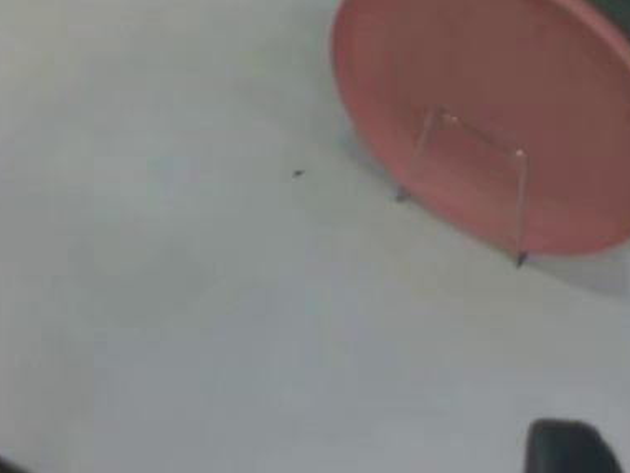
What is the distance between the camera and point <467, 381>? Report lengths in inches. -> 22.5
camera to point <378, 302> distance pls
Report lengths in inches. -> 23.5
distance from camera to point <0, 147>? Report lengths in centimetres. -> 65.9
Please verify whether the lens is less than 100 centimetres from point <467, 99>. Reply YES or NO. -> YES.
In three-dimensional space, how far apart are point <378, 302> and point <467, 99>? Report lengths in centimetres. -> 13.3
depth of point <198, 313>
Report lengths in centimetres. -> 59.6
